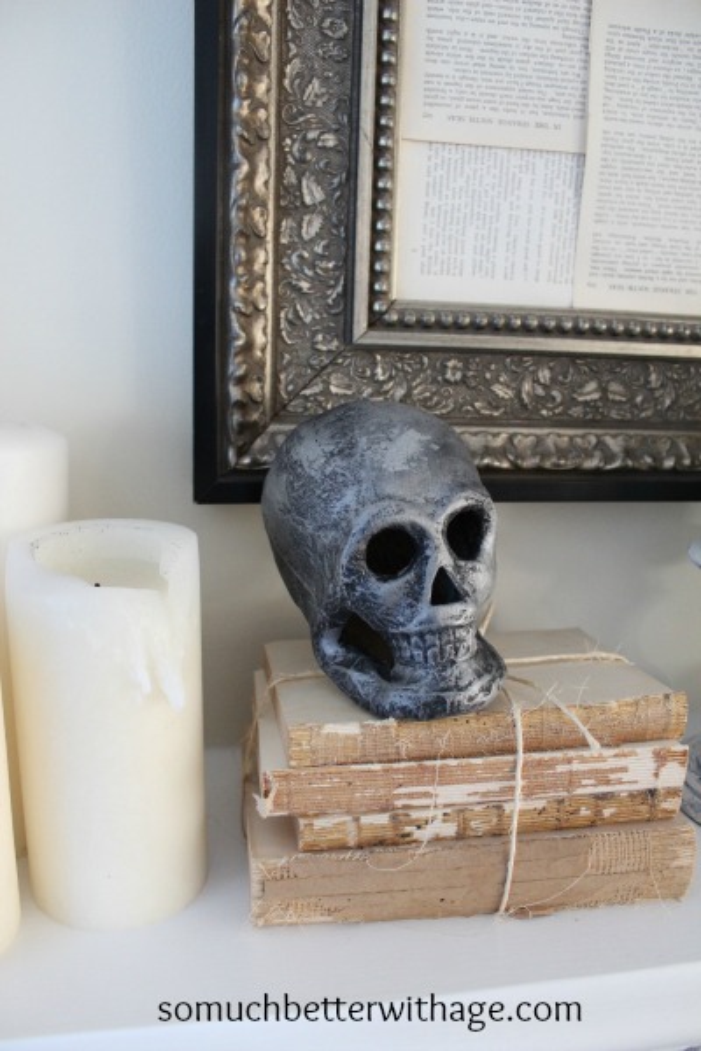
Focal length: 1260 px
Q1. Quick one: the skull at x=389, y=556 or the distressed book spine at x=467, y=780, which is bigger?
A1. The distressed book spine is physically larger.

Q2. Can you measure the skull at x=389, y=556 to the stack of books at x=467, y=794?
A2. 11.4 centimetres or so.

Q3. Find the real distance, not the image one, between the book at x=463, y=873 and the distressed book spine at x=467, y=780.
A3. Best guess: 4.2 centimetres.

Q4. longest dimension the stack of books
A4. around 19.2 centimetres

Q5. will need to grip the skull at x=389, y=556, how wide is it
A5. Probably around 9.4 centimetres.

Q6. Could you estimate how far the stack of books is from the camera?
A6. Around 54.6 centimetres.

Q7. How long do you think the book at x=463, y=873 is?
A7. 19.2 centimetres, roughly.

